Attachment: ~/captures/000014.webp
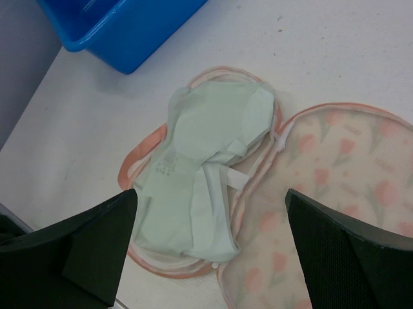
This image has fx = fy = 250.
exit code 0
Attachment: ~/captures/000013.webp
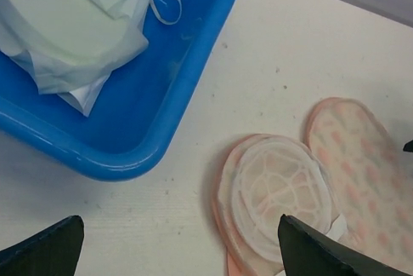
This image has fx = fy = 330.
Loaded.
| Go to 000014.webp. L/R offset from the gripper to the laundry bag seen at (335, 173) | 15.5cm to the right |
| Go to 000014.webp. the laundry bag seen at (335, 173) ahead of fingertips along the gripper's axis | 10.4cm |
